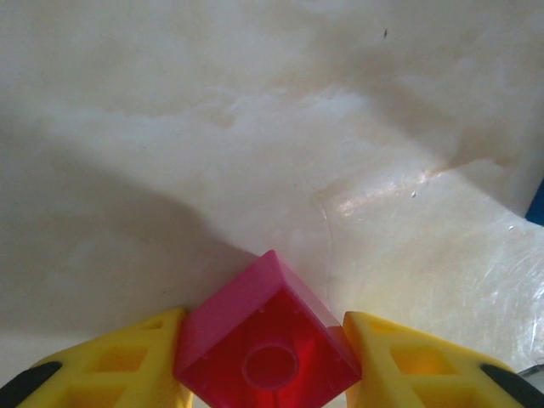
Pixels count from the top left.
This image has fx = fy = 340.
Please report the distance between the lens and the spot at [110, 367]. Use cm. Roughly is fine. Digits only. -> 7
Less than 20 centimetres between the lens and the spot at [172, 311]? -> Yes.
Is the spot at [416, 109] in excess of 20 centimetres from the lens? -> No.
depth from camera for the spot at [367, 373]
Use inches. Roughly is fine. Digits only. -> 3
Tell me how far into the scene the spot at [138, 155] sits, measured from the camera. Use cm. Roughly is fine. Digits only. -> 8
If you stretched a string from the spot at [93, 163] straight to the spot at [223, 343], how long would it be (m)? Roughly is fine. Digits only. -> 0.05
